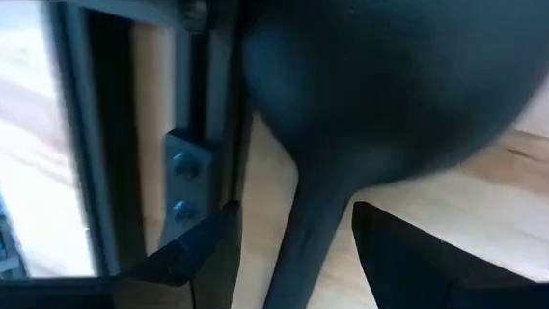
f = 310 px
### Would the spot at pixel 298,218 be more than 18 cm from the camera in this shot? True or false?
False

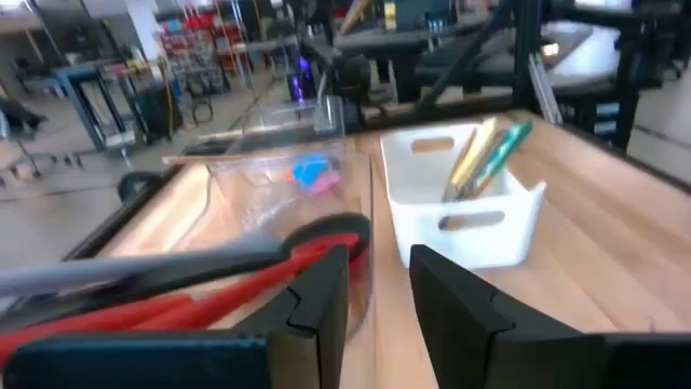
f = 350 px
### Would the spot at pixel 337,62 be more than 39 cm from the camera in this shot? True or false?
True

